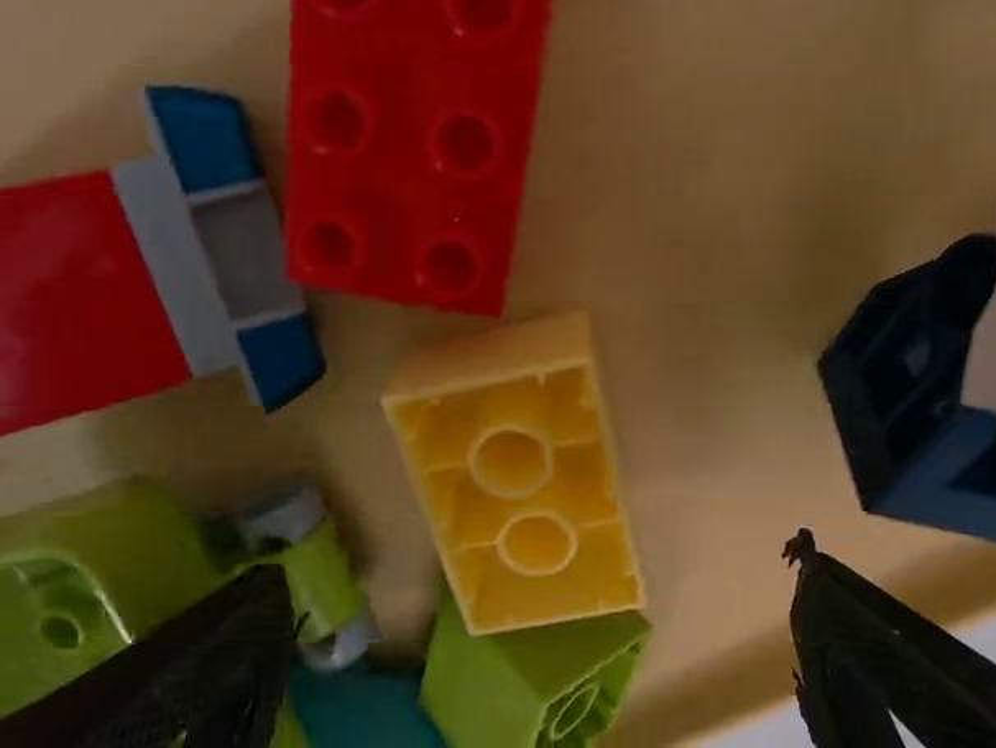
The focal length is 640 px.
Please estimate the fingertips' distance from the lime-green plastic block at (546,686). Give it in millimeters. ~30 mm.
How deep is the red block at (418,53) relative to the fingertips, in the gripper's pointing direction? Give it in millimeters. ~19 mm.
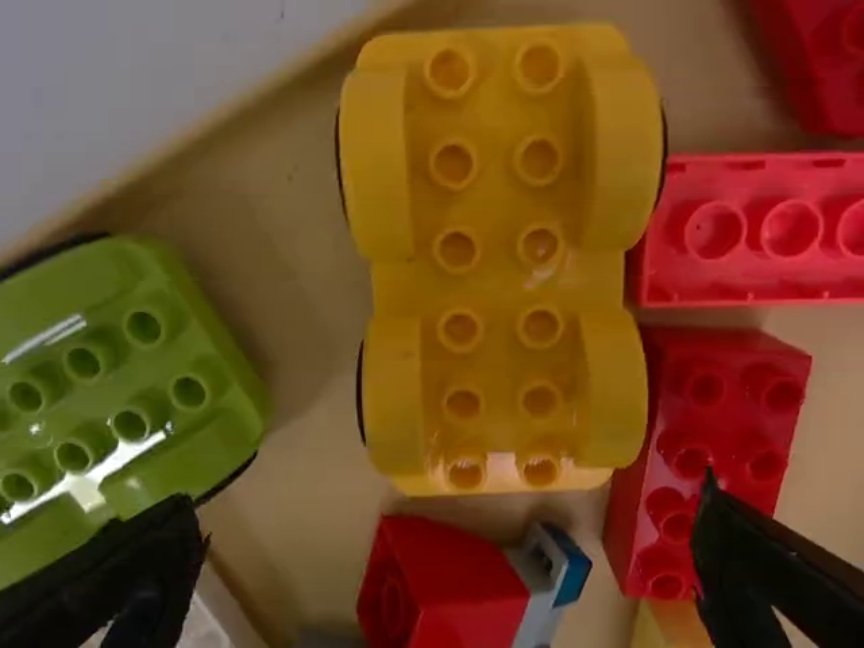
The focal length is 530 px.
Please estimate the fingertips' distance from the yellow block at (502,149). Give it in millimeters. ~70 mm.
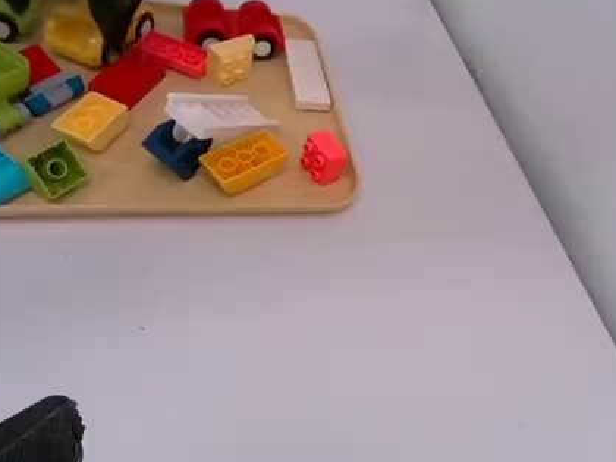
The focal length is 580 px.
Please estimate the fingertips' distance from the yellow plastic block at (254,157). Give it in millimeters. ~374 mm.
